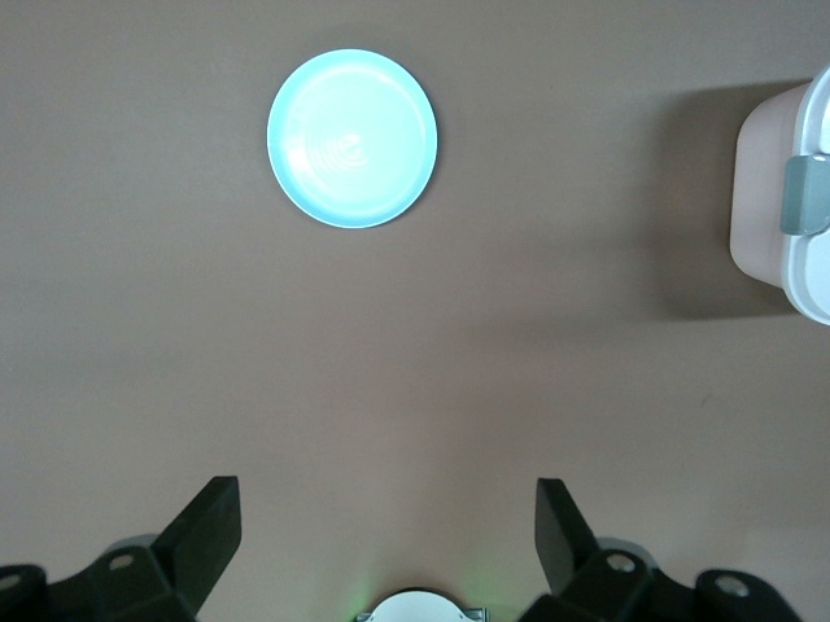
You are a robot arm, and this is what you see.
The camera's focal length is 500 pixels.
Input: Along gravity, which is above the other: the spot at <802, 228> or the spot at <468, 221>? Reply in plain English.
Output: The spot at <802, 228> is higher.
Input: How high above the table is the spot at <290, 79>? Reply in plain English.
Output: It's 0.02 metres up.
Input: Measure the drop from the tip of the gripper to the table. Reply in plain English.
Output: The drop is 0.45 metres.
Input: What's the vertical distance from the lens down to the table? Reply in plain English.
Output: The camera is at 0.59 metres.
